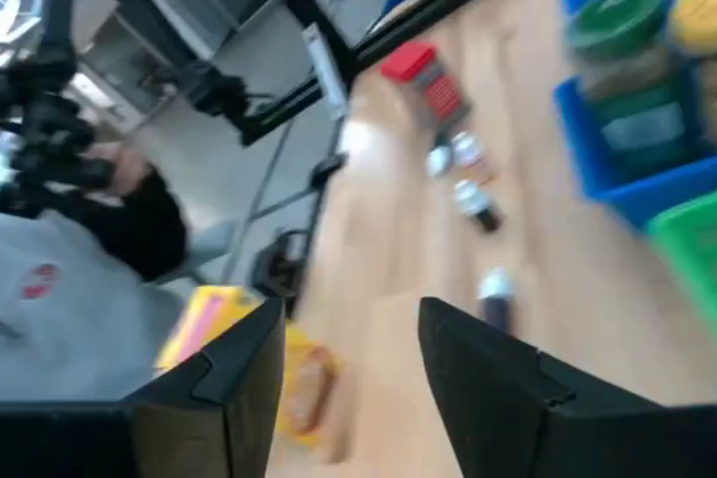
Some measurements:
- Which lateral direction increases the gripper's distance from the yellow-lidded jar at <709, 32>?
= left
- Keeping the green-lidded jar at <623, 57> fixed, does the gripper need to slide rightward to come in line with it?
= yes
